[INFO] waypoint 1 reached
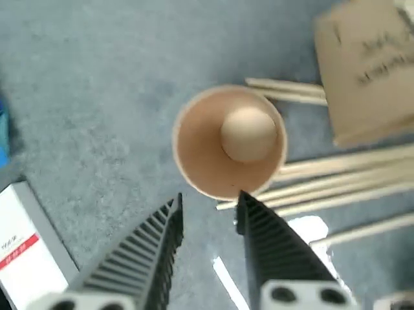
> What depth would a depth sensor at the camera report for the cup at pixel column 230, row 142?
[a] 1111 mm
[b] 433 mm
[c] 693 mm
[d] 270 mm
d
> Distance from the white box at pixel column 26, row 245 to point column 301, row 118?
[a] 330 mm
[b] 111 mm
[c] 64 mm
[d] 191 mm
a
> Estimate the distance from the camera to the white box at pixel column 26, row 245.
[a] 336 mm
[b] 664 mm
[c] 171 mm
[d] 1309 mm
a
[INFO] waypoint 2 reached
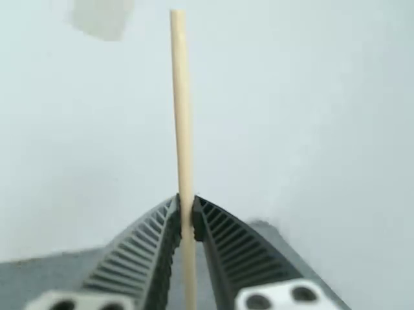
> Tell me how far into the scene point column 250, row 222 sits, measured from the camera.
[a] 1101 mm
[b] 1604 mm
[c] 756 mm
c
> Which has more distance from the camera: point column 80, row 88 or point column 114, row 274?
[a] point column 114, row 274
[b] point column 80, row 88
b
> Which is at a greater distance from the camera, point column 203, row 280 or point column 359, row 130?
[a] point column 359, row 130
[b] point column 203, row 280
a
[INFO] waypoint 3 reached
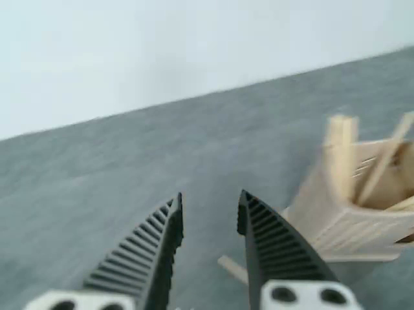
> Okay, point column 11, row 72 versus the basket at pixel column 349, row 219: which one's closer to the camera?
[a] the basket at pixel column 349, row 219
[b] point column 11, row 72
a
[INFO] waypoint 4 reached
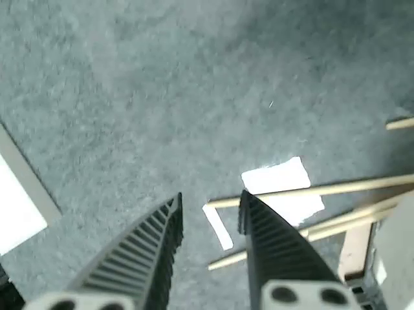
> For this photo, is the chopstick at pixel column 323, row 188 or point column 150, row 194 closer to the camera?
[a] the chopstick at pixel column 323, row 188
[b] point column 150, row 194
a
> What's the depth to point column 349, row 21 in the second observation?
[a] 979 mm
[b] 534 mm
b
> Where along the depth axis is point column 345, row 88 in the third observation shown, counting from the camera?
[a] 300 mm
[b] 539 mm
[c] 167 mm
b
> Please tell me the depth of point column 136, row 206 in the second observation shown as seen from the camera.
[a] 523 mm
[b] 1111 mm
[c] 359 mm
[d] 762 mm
a
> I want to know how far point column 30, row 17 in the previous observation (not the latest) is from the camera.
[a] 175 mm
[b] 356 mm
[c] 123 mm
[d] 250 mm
b
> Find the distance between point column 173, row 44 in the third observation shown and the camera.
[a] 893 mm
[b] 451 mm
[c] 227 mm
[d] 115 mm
b
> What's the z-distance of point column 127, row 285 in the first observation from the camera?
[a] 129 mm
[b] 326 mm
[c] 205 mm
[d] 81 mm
d
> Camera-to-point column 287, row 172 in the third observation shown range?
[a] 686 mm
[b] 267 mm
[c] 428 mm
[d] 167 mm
c
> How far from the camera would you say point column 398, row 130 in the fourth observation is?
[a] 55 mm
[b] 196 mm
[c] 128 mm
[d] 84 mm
b
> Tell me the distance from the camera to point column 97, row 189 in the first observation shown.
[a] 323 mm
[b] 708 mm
a
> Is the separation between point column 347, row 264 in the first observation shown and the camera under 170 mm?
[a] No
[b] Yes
a
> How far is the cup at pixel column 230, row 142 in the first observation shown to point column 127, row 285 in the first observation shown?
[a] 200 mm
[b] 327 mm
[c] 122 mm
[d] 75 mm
a
